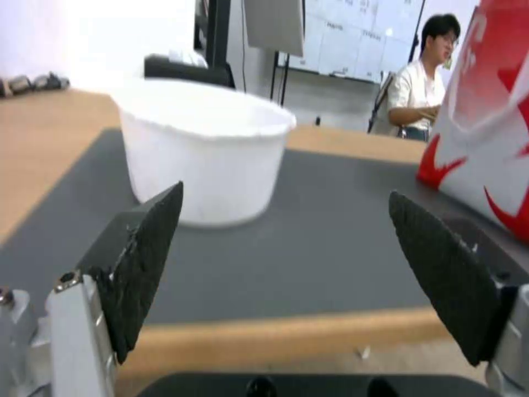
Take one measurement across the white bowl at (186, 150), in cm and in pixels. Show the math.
Physical size ≈ 18.4 cm
Edges: (123, 135), (277, 174)
Size in pixels = √((277 - 123)² + (174 - 135)²) = 159 px
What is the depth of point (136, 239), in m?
0.088
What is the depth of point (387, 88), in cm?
223.8
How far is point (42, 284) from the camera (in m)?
0.222
